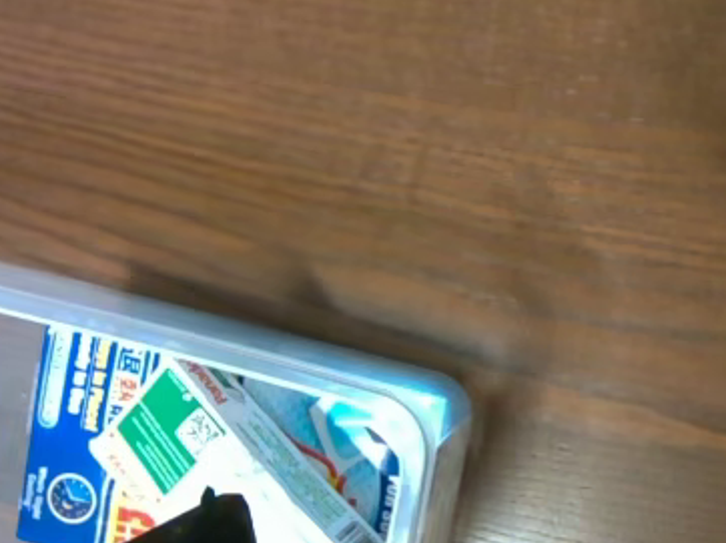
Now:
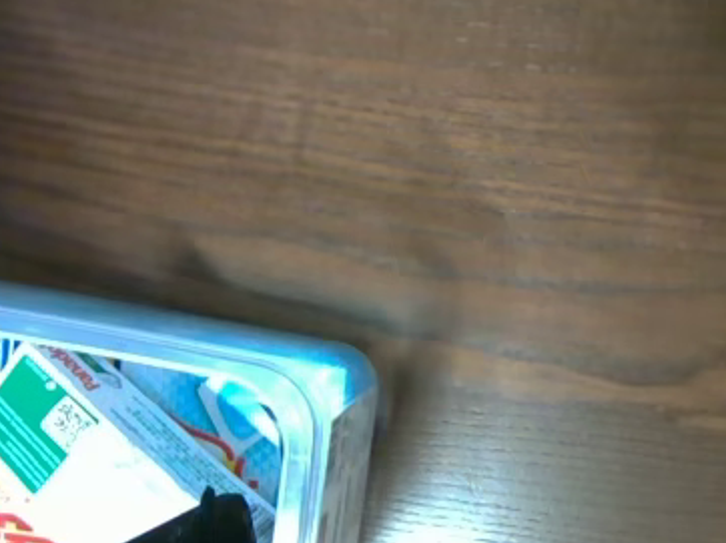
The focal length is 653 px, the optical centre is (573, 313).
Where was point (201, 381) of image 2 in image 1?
[313, 401]
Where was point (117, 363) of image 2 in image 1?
[241, 379]
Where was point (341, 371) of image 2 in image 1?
[441, 401]
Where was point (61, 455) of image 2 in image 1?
[190, 462]
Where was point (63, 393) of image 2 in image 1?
[197, 405]
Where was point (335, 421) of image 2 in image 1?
[438, 449]
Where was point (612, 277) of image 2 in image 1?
[704, 324]
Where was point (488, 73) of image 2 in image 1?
[594, 124]
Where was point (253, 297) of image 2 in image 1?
[361, 324]
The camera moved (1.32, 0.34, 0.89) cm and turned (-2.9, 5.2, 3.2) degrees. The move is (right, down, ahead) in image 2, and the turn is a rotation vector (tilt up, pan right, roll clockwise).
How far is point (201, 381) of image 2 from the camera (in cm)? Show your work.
Same point in image 1: (313, 401)
Lens distortion: small
Without the rotation = (313, 401) rotated by (2.9, -5.2, -3.2) degrees = (248, 387)
Disparity in x = 248 - 201 = 47 px
Pixels from centre = 248 - 573 = -325 px
Depth = (focal length * move right - pixels from centre * move ahead) / disparity = (653 * 1.32 - (-325) * 0.89) / 47 = (861.96 - (-289.25)) / 47 = 1151.21 / 47 = 24.5 cm
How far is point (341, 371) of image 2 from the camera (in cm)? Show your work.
Same point in image 1: (441, 401)
Lens distortion: small
Without the rotation = (441, 401) rotated by (2.9, -5.2, -3.2) degrees = (383, 378)
Disparity in x = 383 - 341 = 42 px
Pixels from centre = 383 - 573 = -190 px
Depth = (focal length * move right - pixels from centre * move ahead) / disparity = (653 * 1.32 - (-190) * 0.89) / 42 = (861.96 - (-169.1)) / 42 = 1031.06 / 42 = 24.5 cm
